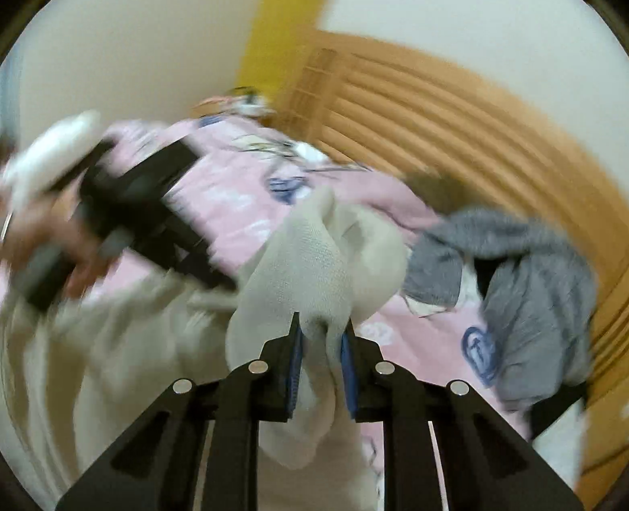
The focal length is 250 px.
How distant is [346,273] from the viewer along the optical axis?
10.3 centimetres

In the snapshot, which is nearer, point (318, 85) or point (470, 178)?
point (470, 178)

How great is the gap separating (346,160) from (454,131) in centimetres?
38.7

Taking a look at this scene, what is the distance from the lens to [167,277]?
250 millimetres

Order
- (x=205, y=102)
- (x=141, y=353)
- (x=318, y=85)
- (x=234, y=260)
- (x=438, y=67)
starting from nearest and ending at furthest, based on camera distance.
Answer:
(x=141, y=353)
(x=234, y=260)
(x=438, y=67)
(x=318, y=85)
(x=205, y=102)

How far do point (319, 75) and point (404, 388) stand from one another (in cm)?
105.9

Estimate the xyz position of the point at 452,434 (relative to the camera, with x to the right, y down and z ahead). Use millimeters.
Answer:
(38, 49, 46)

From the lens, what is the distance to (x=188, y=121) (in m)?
0.777

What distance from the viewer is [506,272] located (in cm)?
32.6

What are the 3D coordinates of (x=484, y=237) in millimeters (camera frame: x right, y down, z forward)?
(299, -31, 356)

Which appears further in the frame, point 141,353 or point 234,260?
point 234,260

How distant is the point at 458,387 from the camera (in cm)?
5.9

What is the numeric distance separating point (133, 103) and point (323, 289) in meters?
1.678

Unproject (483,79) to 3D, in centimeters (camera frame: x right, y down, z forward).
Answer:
(47.2, -49.8, 42.6)

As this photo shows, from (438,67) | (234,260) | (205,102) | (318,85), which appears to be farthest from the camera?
(205,102)

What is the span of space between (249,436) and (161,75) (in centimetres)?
169.4

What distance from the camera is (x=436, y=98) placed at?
548 mm

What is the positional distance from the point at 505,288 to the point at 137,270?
23.94 inches

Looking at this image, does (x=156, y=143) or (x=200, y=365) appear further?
(x=156, y=143)

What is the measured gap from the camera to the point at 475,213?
38.6 centimetres

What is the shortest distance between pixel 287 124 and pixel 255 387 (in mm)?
1096

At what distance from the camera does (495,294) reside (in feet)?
1.087

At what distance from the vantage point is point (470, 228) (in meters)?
0.377
